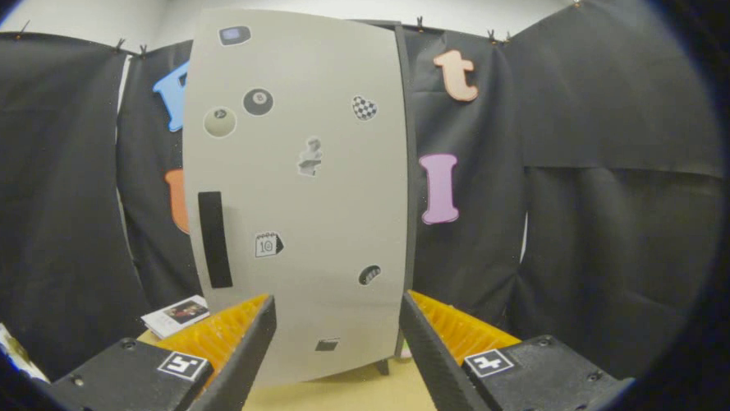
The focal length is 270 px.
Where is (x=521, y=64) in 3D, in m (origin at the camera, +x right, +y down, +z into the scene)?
(0.727, -0.682, 0.839)

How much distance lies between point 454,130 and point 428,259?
1.995 feet

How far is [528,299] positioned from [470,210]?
22.78 inches

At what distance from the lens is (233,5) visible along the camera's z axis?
2.742 feet

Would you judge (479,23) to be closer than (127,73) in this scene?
No

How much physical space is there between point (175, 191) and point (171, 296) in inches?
21.63

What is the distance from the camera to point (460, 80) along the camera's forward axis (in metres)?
0.956

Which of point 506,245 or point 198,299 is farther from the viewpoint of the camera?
point 506,245

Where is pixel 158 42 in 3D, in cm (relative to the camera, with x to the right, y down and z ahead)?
(-107.2, -101.4, 80.2)

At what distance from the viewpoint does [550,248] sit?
0.870 m

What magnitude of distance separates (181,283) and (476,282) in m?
1.283

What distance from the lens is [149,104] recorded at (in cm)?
78.4

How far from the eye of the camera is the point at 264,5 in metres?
0.854

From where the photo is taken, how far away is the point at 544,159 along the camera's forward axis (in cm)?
87.6

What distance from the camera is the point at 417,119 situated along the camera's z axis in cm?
98.1

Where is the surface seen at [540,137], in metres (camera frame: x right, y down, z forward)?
(0.739, -0.299, 0.873)

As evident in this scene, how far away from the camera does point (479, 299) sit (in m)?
1.083

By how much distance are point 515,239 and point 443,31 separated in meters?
1.121

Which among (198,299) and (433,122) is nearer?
(198,299)

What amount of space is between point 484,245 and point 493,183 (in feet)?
0.978

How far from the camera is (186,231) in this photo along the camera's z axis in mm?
850
